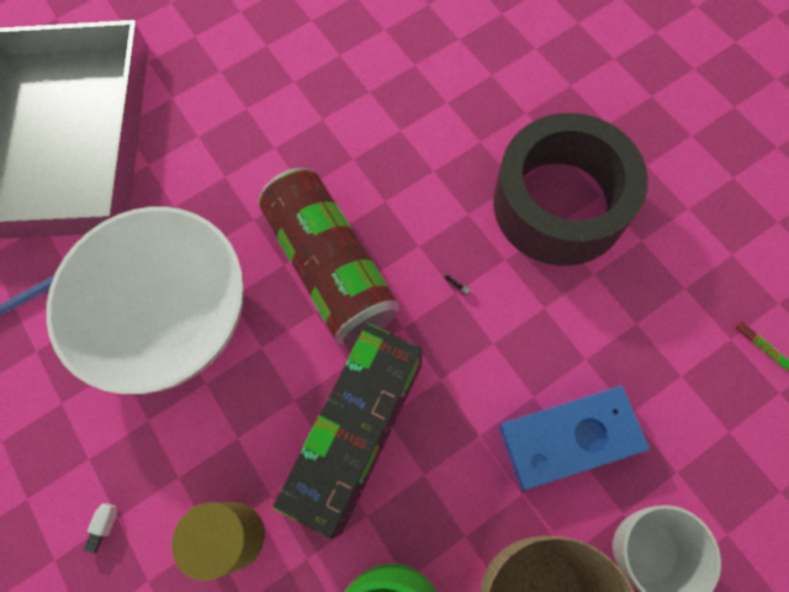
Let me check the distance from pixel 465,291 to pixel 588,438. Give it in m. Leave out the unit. 0.138
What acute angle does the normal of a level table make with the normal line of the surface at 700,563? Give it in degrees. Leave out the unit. 83
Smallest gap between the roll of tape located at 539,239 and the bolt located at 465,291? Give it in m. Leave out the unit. 0.051
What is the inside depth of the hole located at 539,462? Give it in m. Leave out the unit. 0.003
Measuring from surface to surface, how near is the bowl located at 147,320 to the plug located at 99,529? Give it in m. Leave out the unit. 0.081
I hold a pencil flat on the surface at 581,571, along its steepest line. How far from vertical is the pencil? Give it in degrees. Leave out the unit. 9
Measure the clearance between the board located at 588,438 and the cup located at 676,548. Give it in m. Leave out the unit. 0.034
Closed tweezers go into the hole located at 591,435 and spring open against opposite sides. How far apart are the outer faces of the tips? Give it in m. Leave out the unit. 0.023
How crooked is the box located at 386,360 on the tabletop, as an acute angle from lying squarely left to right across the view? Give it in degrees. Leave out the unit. 64
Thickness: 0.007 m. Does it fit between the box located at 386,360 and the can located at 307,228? No.
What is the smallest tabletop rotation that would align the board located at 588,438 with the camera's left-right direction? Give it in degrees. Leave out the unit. 17
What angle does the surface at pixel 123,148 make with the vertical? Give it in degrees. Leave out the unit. 1
